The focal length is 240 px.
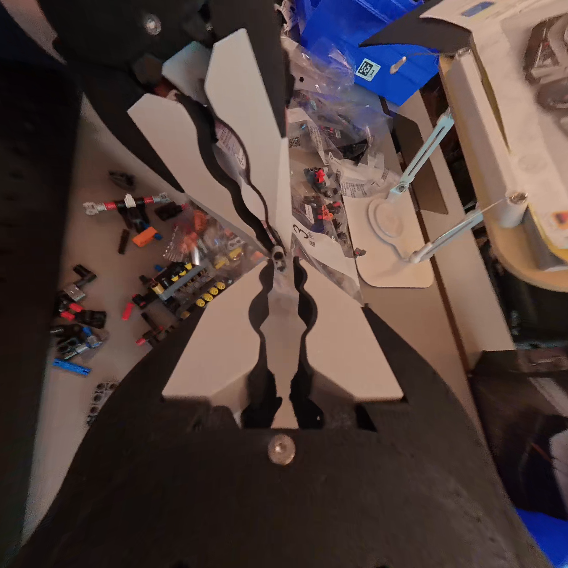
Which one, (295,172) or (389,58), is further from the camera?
(389,58)

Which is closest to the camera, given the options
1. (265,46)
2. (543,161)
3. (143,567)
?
(143,567)

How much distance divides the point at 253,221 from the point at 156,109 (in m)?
0.067

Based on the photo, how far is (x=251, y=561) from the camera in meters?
0.036

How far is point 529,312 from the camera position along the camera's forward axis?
0.949 metres

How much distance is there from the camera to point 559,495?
28.5 cm

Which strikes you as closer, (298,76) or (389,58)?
(298,76)

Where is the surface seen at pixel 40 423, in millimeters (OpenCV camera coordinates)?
(-173, 99, 169)

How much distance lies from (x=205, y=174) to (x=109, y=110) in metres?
0.048

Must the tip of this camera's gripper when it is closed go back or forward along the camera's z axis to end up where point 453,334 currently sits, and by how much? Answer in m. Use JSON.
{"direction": "forward", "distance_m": 0.240}

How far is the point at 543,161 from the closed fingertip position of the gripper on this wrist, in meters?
0.246

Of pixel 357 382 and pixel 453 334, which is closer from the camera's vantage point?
pixel 357 382

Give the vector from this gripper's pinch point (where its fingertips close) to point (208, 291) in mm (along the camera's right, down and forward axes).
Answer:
(-70, 22, 67)

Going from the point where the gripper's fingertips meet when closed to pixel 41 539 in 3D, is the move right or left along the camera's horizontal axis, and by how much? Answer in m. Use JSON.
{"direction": "left", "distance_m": 0.042}

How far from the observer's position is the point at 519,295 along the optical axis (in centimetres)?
98.6

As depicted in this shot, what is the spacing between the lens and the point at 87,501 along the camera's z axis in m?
0.045

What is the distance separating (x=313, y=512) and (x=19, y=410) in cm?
21.6

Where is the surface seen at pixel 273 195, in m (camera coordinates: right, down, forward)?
(-0.006, -0.047, 0.128)

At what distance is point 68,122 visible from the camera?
0.224 meters

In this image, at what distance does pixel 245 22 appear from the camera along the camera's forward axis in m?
0.094

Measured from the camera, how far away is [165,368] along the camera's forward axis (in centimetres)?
7.0

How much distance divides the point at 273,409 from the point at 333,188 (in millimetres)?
315

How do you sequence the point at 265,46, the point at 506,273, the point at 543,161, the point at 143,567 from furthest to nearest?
the point at 506,273
the point at 543,161
the point at 265,46
the point at 143,567

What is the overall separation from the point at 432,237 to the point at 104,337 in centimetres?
51.9

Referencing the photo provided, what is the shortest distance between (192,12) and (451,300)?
48.3 cm

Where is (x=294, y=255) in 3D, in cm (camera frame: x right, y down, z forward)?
(1.2, -3.2, 26.7)

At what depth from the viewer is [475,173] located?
24.0cm
